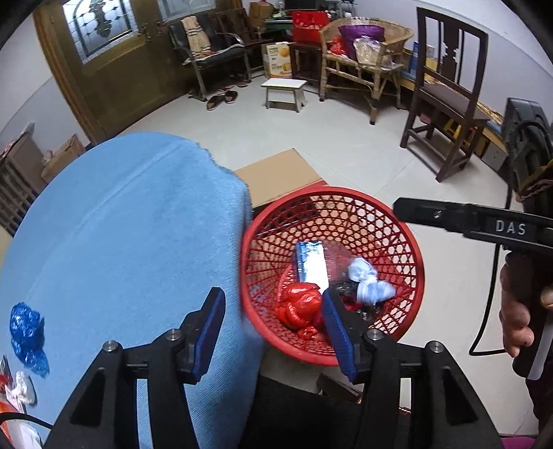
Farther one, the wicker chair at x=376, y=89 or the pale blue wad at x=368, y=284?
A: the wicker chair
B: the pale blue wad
A
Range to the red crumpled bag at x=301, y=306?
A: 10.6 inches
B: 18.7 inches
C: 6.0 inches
A
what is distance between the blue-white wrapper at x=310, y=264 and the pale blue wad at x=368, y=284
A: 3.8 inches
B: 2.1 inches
A
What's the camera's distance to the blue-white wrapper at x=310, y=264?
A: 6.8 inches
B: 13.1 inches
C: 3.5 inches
B
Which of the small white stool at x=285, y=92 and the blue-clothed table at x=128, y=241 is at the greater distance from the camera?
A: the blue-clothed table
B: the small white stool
B
